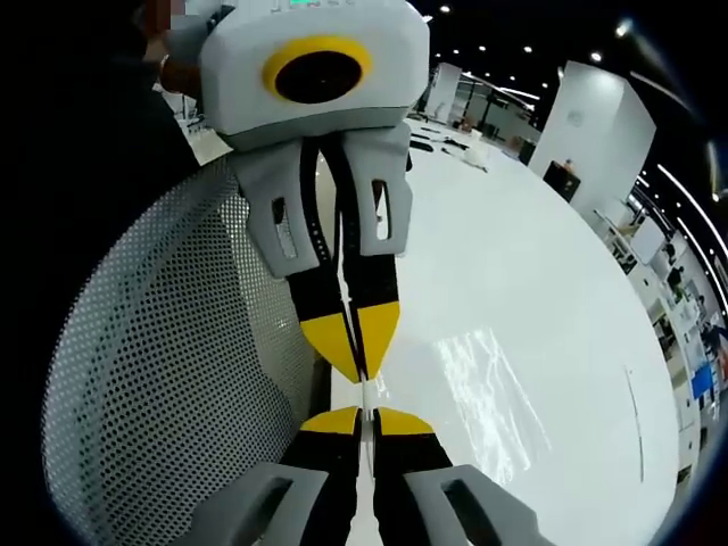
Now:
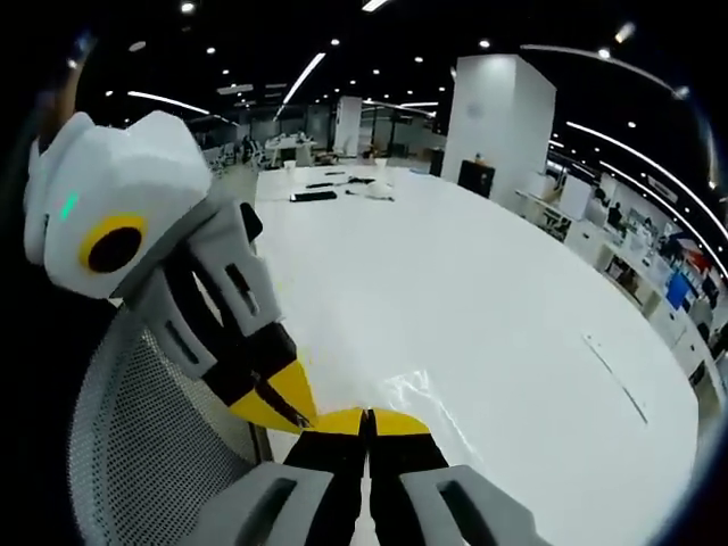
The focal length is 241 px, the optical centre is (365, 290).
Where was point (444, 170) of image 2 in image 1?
[531, 163]
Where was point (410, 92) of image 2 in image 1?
[512, 78]
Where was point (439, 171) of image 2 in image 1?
[527, 162]
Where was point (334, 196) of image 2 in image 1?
[431, 149]
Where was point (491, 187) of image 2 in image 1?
[573, 197]
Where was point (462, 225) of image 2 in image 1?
[546, 219]
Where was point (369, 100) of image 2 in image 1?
[468, 74]
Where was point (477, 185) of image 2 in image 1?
[560, 190]
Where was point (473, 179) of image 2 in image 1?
[558, 182]
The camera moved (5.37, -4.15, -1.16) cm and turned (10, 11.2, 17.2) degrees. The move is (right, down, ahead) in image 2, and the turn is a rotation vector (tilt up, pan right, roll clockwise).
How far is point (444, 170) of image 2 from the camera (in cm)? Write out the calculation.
In image 1: (531, 163)
Lens distortion: too large to triangulate
Depth by eye ≈ 260.6 cm
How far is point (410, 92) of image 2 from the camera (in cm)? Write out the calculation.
In image 1: (512, 78)
Lens distortion: too large to triangulate
Depth by eye ≈ 403.6 cm
